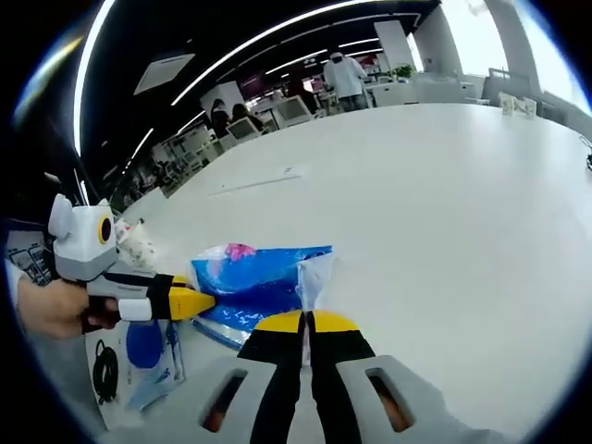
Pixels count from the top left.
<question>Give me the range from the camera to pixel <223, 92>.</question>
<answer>4460 millimeters</answer>
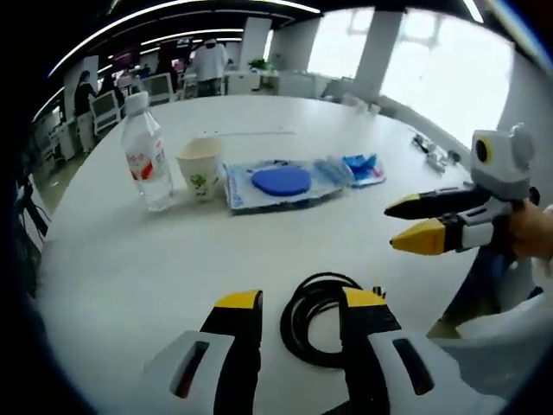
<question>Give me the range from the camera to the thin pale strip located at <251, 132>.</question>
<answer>469 millimeters</answer>
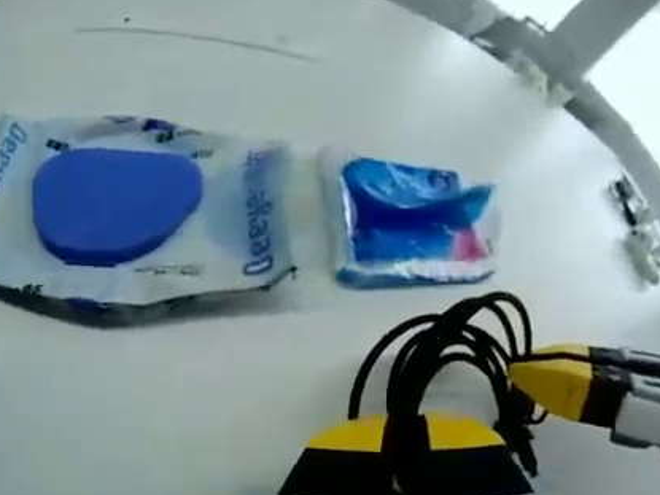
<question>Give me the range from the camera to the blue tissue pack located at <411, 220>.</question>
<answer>220 millimeters</answer>
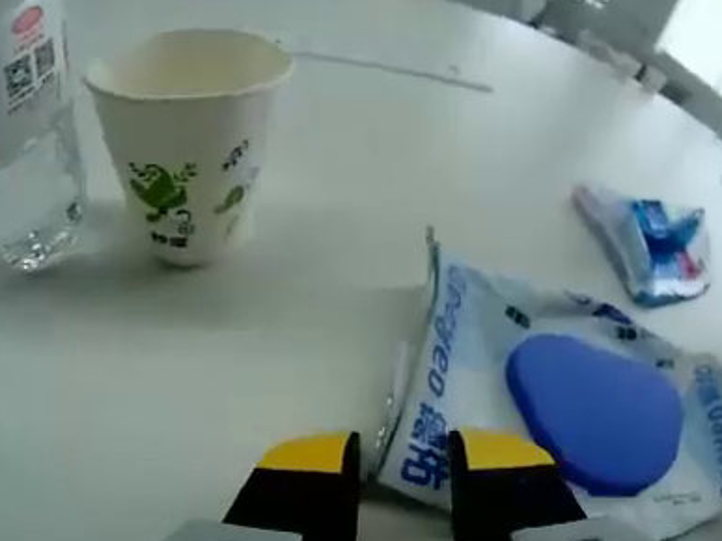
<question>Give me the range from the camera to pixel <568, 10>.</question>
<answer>1763 millimeters</answer>
